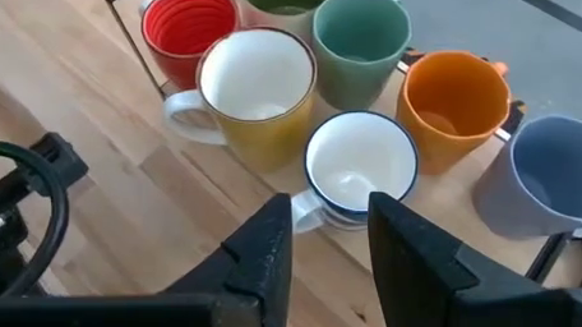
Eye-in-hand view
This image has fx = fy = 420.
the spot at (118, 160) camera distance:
47.5 cm
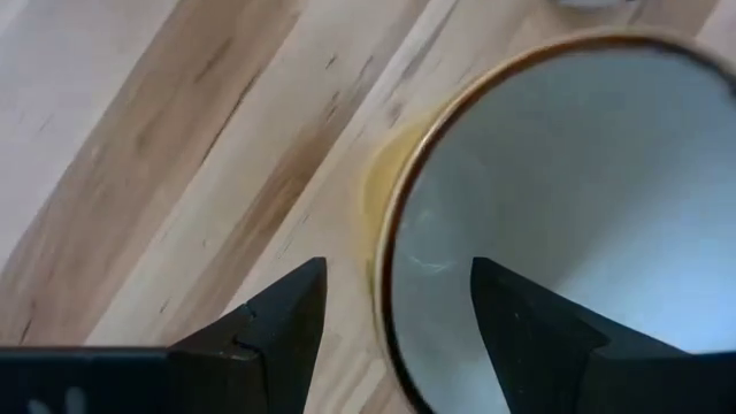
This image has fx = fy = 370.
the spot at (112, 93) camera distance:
15.6 cm
